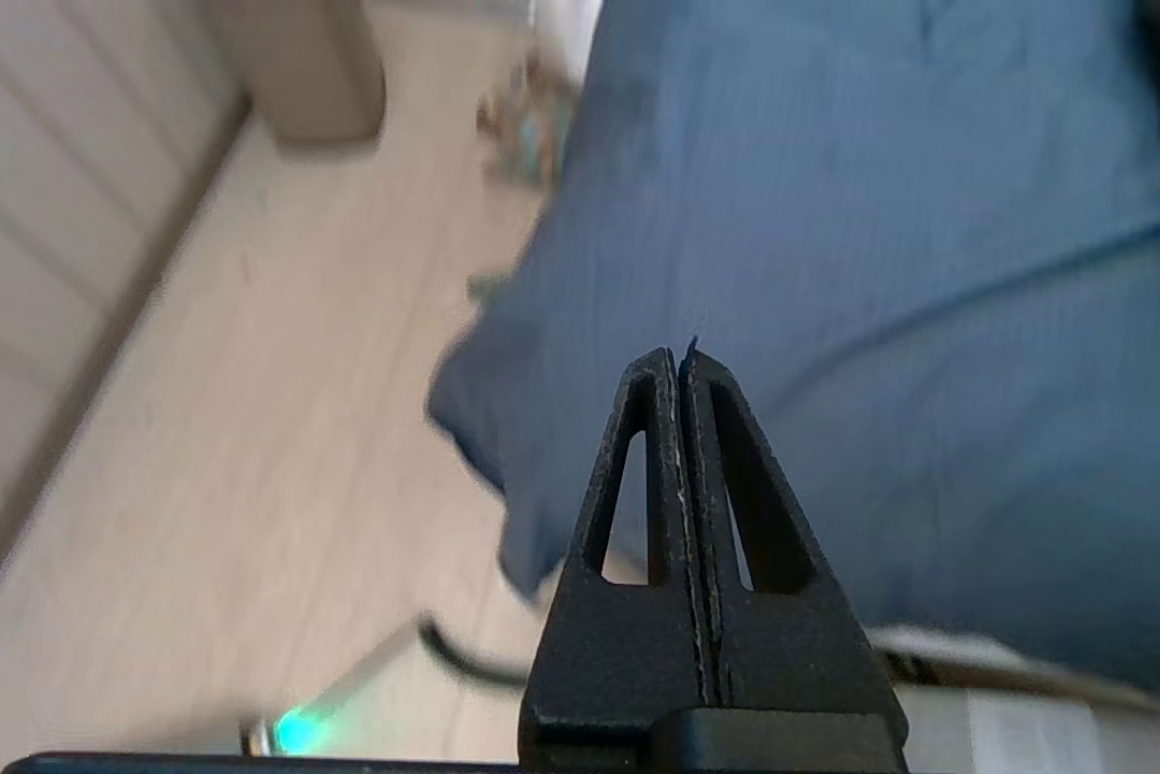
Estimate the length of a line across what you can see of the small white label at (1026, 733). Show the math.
Actual span ≈ 10.2 cm
Opposite edges: (971, 733), (1097, 733)
Span in the image = 1097 - 971 = 126 px
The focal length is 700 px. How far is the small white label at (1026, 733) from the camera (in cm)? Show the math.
Distance = focal length × actual span / span in the image = 700 × 10.2 / 126 = 56.7 cm
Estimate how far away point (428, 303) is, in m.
1.070
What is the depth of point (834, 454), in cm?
32.7
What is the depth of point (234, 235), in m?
1.121
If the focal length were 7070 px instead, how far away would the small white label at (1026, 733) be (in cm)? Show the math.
Distance = focal length × actual span / span in the image = 7070 × 10.2 / 126 = 572.3 cm
